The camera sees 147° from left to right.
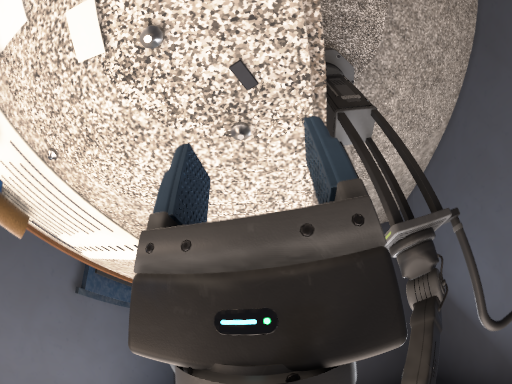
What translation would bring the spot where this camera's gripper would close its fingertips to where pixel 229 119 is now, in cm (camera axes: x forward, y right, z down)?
(14.1, -3.4, -7.6)

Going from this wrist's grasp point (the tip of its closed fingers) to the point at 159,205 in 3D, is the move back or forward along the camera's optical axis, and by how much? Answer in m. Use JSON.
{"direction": "back", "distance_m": 0.037}

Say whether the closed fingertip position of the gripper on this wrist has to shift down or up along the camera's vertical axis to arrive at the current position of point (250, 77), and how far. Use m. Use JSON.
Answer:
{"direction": "up", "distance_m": 0.111}

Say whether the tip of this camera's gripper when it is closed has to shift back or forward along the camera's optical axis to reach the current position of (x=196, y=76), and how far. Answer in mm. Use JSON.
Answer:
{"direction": "forward", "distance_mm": 83}

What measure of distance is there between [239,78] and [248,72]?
0.013 m

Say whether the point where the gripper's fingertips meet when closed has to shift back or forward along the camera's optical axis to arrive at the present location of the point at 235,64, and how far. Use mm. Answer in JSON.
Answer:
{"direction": "forward", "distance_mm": 71}

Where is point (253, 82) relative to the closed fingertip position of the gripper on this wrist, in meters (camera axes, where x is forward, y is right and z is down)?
(0.091, 0.000, -0.107)

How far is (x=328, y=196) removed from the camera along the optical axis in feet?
0.280

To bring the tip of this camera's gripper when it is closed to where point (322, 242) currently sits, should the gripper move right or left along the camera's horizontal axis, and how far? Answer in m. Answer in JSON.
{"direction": "right", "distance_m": 0.024}

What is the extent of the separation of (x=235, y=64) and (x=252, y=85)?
3.5 cm

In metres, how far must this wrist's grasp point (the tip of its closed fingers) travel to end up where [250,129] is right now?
0.163

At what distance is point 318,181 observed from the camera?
10.1cm

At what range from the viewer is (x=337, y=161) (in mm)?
84

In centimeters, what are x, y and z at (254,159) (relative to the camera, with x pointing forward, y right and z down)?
(33.7, -0.3, -5.5)

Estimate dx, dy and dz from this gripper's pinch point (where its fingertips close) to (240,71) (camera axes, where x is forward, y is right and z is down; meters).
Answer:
(0.078, -0.015, -0.116)

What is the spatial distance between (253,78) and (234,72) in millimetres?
24

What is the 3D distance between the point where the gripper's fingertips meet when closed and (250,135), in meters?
0.177

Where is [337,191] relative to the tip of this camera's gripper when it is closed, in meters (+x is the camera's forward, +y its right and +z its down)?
(-0.050, 0.037, 0.026)

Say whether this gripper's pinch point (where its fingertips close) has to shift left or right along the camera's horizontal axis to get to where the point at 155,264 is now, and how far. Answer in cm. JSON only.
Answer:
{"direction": "left", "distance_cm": 3.5}

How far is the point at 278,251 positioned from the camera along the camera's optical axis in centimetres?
6.1
